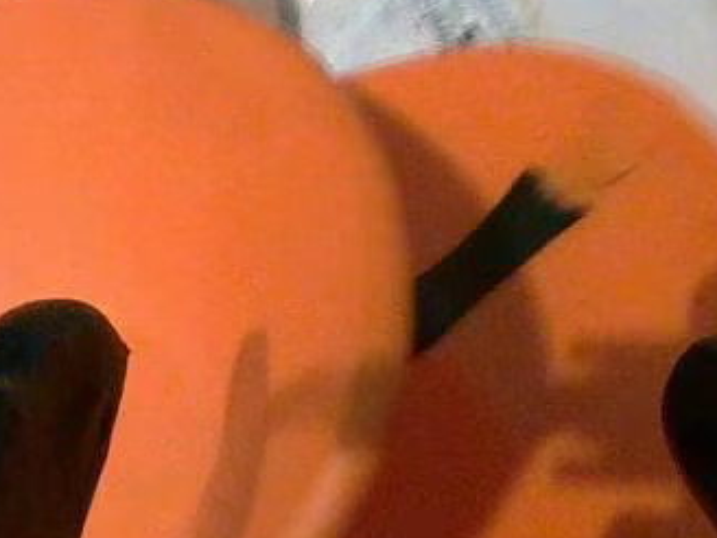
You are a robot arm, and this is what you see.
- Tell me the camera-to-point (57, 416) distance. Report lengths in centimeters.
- 8.2 cm
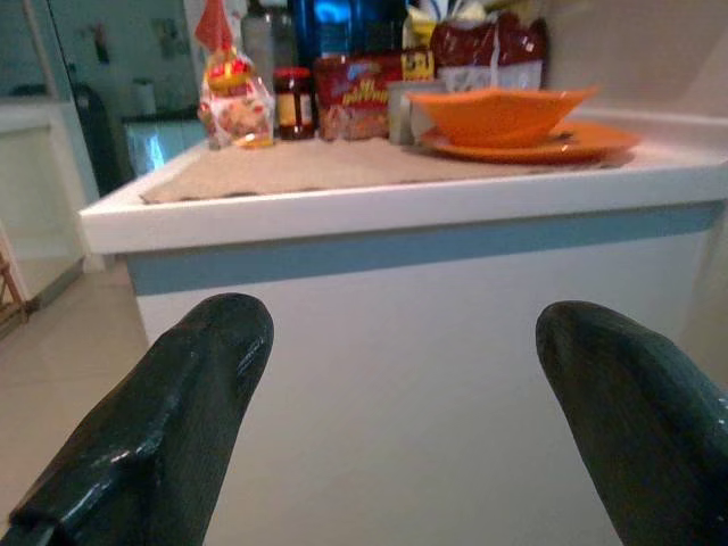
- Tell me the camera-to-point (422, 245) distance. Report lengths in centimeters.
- 42.3 cm
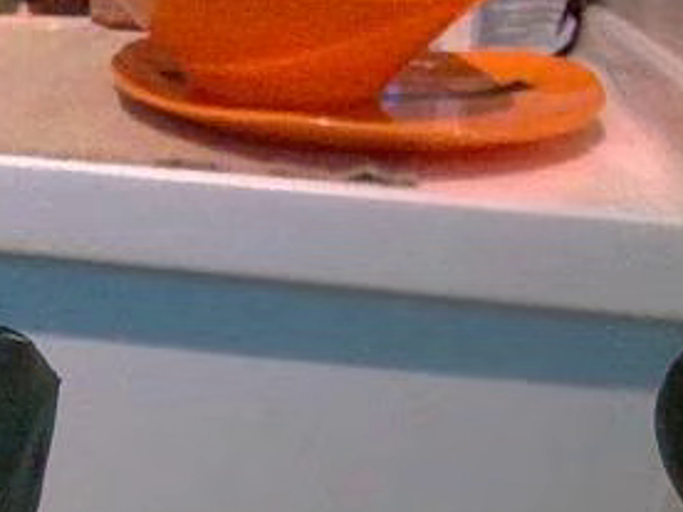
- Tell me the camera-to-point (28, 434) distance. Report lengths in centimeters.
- 9.2 cm
